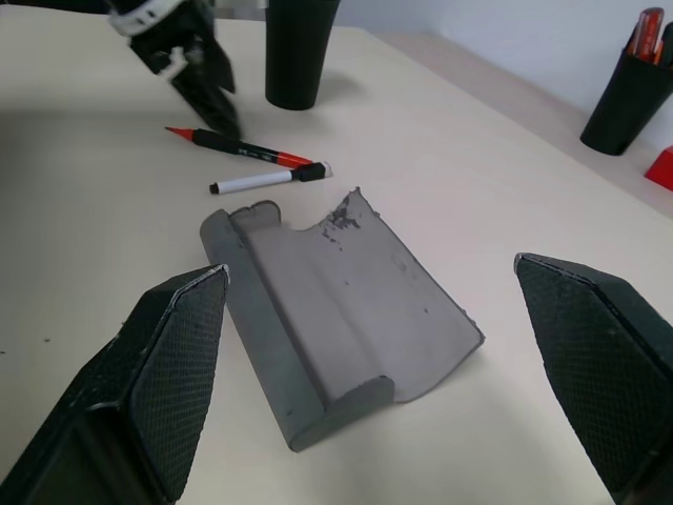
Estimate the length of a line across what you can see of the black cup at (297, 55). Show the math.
Actual span ≈ 6.3 cm
Edges: (266, 55), (324, 55)
Span in the image = 324 - 266 = 58 px
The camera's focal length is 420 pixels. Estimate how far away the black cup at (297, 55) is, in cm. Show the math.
Depth = focal length * actual span / span in the image = 420 * 6.3 / 58 = 45.6 cm
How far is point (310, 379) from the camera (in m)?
0.193
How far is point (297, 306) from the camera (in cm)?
25.3
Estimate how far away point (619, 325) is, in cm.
6.7
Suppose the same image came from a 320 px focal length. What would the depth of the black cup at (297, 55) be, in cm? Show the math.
Depth = focal length * actual span / span in the image = 320 * 6.3 / 58 = 34.8 cm
